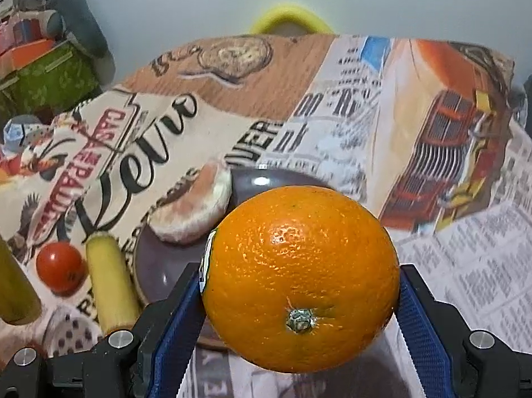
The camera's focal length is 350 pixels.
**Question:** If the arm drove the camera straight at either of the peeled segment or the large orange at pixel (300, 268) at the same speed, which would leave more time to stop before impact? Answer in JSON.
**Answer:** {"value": "the peeled segment"}

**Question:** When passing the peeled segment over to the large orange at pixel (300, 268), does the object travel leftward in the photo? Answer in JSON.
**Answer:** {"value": "no"}

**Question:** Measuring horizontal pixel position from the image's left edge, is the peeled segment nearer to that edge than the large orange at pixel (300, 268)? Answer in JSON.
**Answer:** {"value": "yes"}

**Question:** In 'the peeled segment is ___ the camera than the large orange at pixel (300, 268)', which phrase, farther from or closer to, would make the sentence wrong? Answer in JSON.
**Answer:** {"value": "closer to"}

